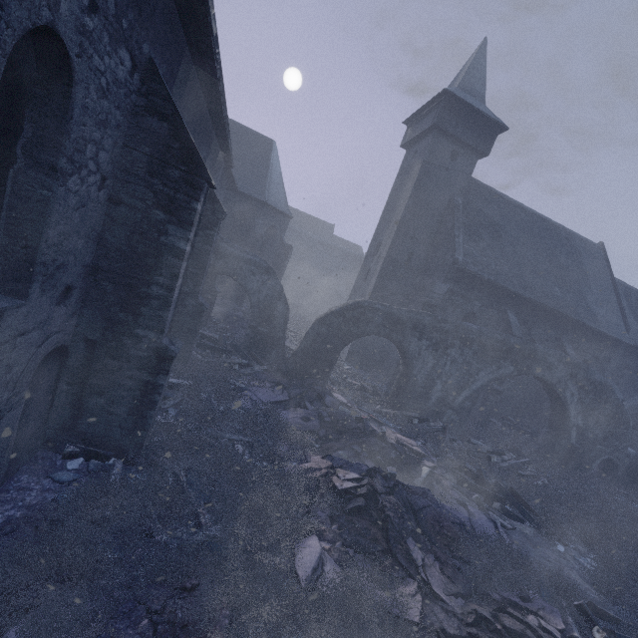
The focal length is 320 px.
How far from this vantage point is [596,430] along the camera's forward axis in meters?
14.1

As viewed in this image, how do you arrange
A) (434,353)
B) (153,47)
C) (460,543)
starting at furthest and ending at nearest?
(434,353), (460,543), (153,47)

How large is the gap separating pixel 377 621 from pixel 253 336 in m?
9.55

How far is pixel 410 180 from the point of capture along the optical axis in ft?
59.2

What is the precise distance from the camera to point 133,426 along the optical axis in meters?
5.46

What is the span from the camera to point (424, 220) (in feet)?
58.7

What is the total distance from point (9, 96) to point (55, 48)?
2.02 feet

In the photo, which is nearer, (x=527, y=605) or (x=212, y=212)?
(x=527, y=605)

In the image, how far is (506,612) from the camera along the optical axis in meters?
4.76

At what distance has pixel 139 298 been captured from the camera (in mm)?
5059

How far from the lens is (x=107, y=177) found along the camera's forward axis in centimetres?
443

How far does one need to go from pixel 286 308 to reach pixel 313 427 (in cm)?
515

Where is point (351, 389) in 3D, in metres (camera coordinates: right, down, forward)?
(1.39, 3.02, 13.71)

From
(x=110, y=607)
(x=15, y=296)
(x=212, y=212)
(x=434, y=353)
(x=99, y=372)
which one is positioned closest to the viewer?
(x=110, y=607)

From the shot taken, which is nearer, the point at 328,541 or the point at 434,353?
the point at 328,541

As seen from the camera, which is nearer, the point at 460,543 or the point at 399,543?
the point at 399,543

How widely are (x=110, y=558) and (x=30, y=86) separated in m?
5.13

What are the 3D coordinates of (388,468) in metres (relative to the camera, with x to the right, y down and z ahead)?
(1.69, 3.64, 7.79)

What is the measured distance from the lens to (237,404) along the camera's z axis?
871 centimetres

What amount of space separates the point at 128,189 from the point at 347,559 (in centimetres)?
660

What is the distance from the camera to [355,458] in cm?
775

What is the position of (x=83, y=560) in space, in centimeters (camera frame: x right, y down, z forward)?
(-264, 271, 358)

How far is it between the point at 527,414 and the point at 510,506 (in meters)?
11.9
